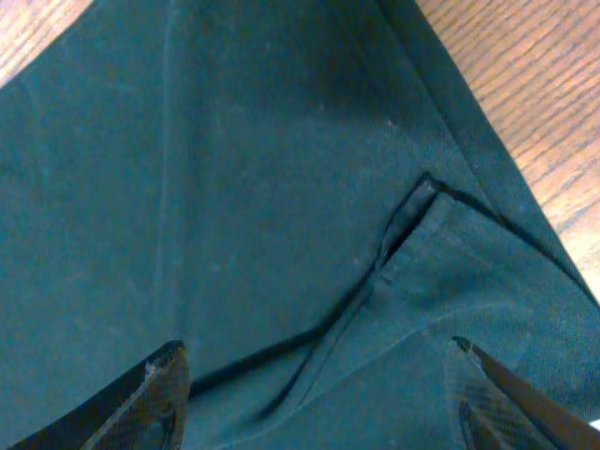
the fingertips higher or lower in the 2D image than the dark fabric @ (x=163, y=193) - Lower
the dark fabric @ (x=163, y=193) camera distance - 222 millimeters
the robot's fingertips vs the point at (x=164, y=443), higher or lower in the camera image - Higher
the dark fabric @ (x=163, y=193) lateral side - Left
